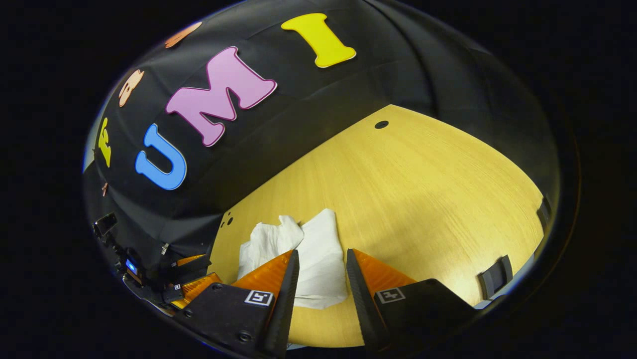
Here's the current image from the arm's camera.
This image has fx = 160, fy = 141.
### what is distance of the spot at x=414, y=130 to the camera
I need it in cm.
I'd estimate 39.0 centimetres.

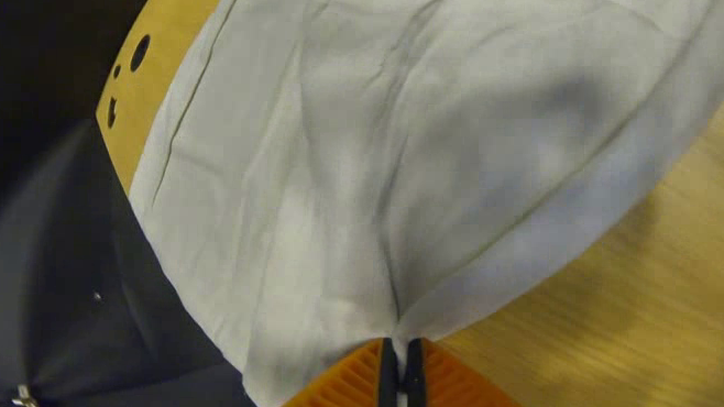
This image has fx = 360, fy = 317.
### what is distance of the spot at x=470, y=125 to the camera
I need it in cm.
I'd estimate 13.3 centimetres.

